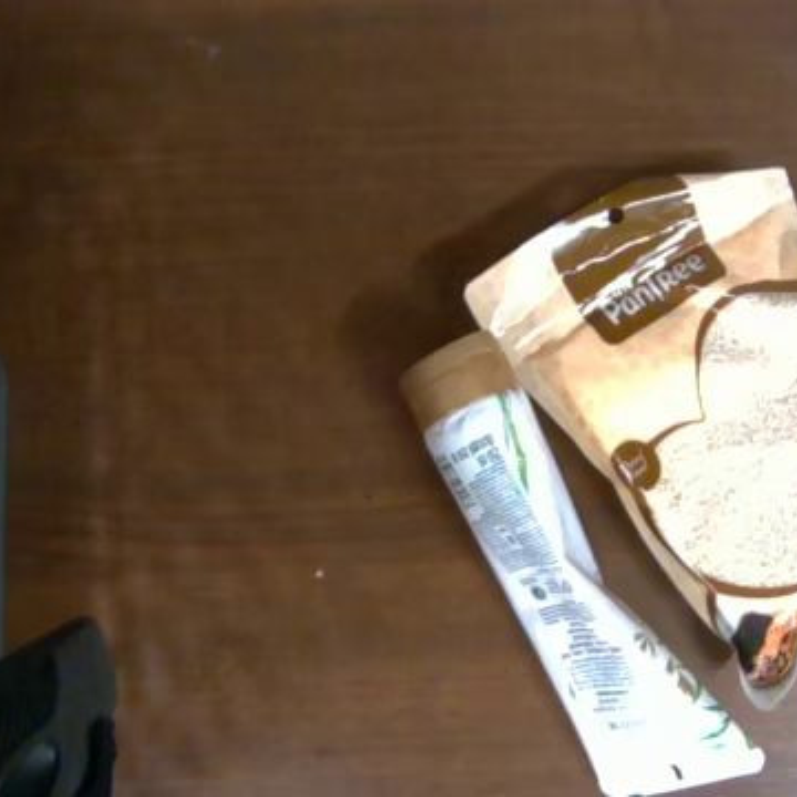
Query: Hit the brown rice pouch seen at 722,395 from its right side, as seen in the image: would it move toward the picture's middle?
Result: yes
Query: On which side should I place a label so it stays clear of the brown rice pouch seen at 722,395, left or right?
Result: left
